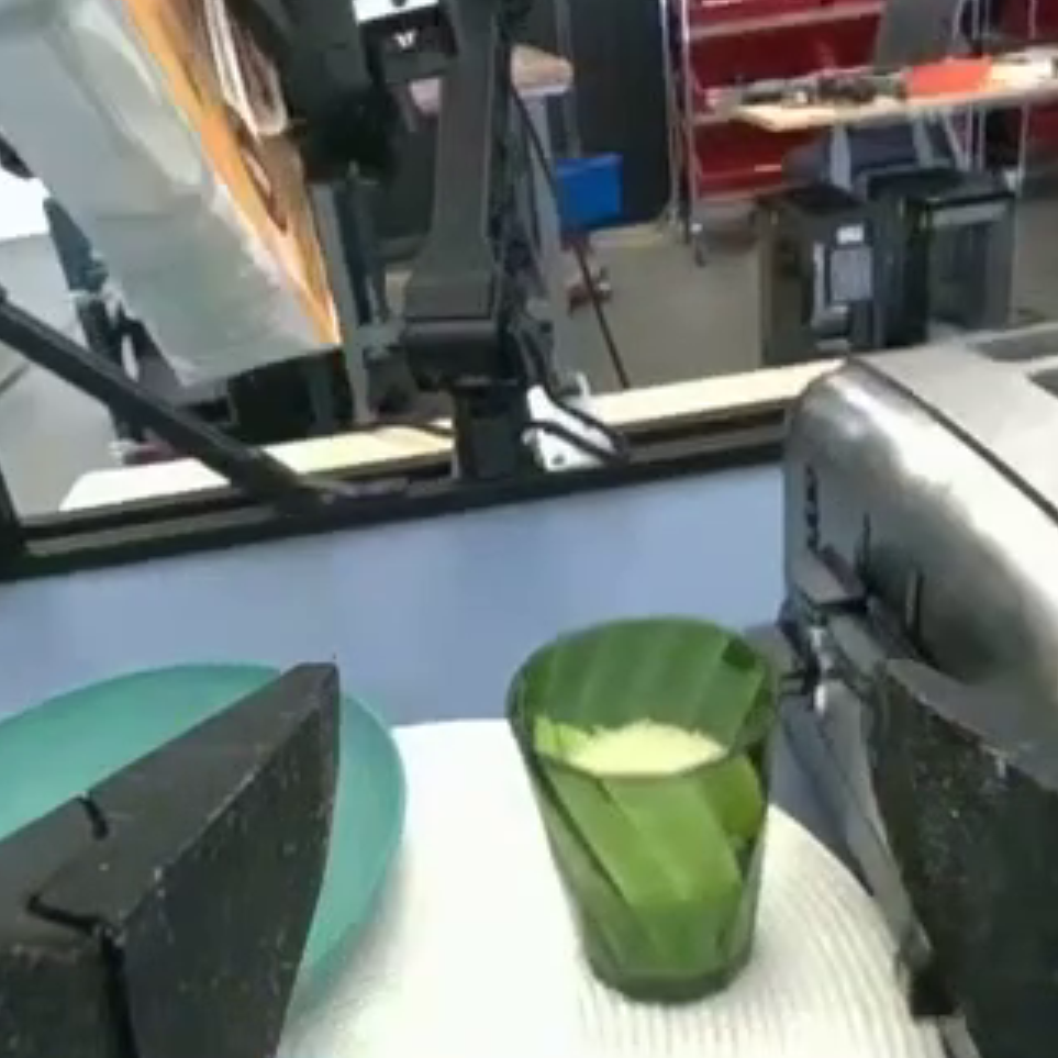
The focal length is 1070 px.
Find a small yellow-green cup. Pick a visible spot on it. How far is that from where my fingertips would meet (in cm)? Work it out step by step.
Where the fingertips would meet: pixel (599, 702), depth ≈ 10.9 cm
Small yellow-green cup: pixel (650, 792), depth ≈ 31.2 cm
Ahead = object depth − fingertip depth = 31.2 − 10.9 = 20.3 cm
Right of the fingertips ≈ 3.5 cm
Down from the fingertips ≈ 6.1 cm
Distance = √(ahead² + right² + down²) = √(20.3² + 3.5² + 6.1²) = 21.5 cm
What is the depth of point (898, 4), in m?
3.40
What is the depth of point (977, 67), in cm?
300.6
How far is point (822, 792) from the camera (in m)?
0.43
